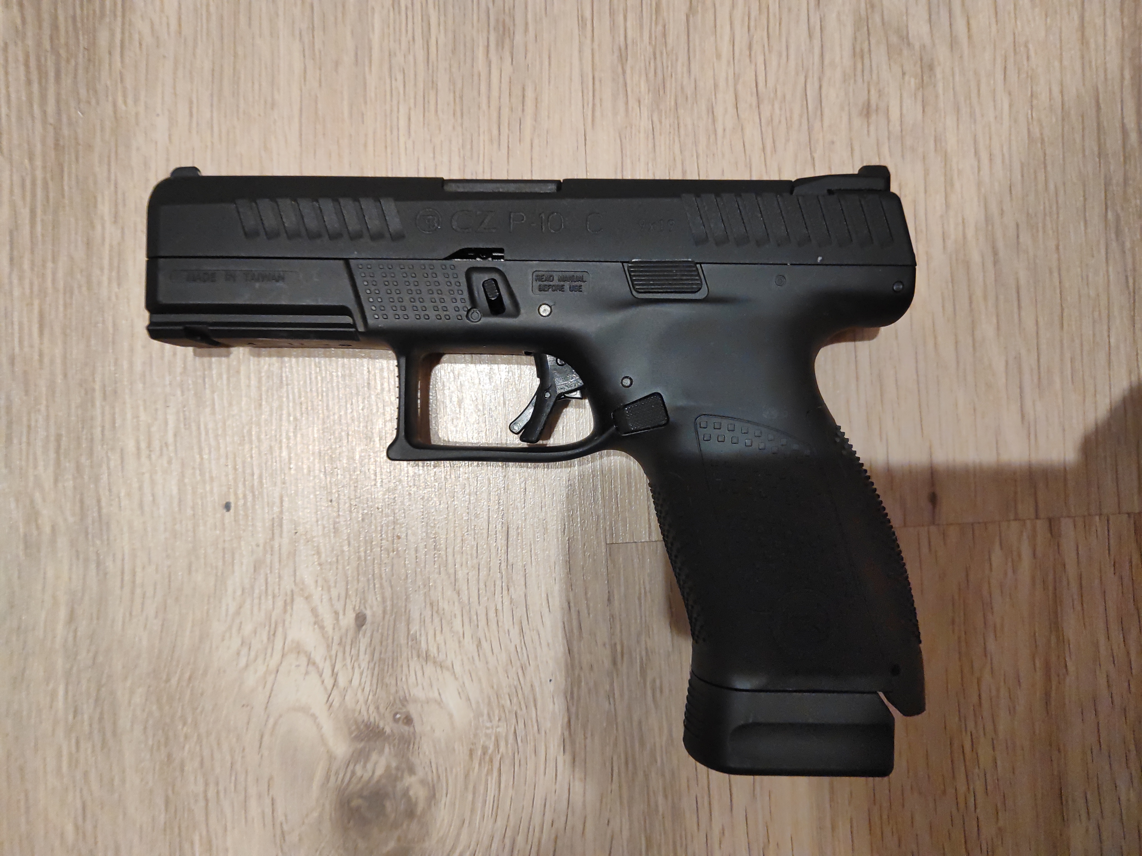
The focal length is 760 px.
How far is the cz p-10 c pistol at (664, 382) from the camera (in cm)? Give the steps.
Edge pixels: (148, 293), (914, 293)
Real size ~ 19.4 cm
Apparent size = 914 - 148 = 766 px
Depth = focal length * real size / apparent size = 760 * 19.4 / 766 = 19.2 cm
